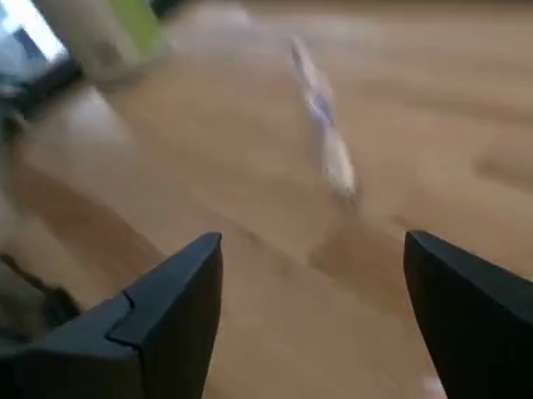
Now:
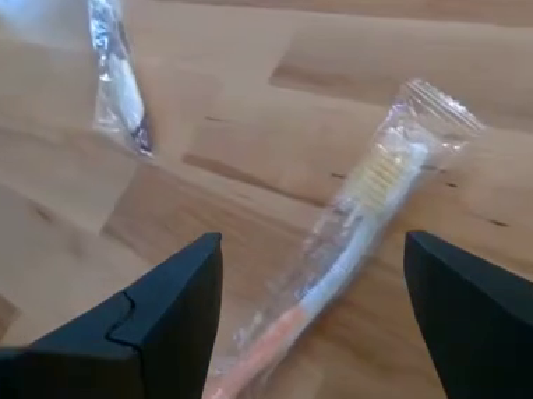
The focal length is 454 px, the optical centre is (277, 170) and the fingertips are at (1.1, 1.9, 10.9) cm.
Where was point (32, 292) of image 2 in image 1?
[240, 298]
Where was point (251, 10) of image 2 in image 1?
[455, 114]
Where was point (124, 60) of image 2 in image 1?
[335, 129]
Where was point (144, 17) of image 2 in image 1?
[353, 101]
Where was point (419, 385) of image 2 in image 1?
out of view
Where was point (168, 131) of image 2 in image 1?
[372, 195]
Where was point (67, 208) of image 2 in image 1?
[276, 238]
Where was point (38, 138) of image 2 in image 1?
[254, 180]
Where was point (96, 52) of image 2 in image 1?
[311, 118]
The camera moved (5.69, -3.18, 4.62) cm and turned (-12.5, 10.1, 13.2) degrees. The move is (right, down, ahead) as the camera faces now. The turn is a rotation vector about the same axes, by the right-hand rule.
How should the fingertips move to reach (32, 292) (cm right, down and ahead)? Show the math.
In image 1: (240, 298)
Lens distortion: small
With the camera's turn undone = (240, 298) rotated by (12.5, -10.1, -13.2) degrees = (180, 212)
Shift in x = 180 - 32 = 148 px
Pixels from centre = 180 - 277 = -97 px
Depth = (focal length * move right - pixels from centre * move ahead) / shift = (454 * 5.69 - (-97) * 4.62) / 148 = (2583.26 - (-448.14)) / 148 = 3031.4 / 148 = 20.5 cm
Right of the camera = (x - centre x) * depth / focal length = (32 - 277) * 20.5 / 454 = -11.1 cm
Down from the camera = (y - centre y) * depth / focal length = (292 - 170) * 20.5 / 454 = 5.5 cm
Offset = (right, down, depth) - fingertips = (-11.1, 5.5, 20.5) - (1.1, 1.9, 10.9) = (-12.2, 3.6, 9.6) cm
If I closed now, would that point be between the fingertips? no
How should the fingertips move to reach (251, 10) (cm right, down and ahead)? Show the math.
In image 1: (455, 114)
Lens distortion: small
With the camera's turn undone = (455, 114) rotated by (12.5, -10.1, -13.2) degrees = (347, -16)
Shift in x = 347 - 251 = 96 px
Pixels from centre = 347 - 277 = 70 px
Depth = (focal length * move right - pixels from centre * move ahead) / shift = (454 * 5.69 - 70 * 4.62) / 96 = (2583.26 - 323.4) / 96 = 2259.86 / 96 = 23.5 cm
Right of the camera = (x - centre x) * depth / focal length = (251 - 277) * 23.5 / 454 = -1.3 cm
Down from the camera = (y - centre y) * depth / focal length = (10 - 170) * 23.5 / 454 = -8.3 cm
Offset = (right, down, depth) - fingertips = (-1.3, -8.3, 23.5) - (1.1, 1.9, 10.9) = (-2.4, -10.2, 12.6) cm
If I closed now, would that point be between the fingertips? no
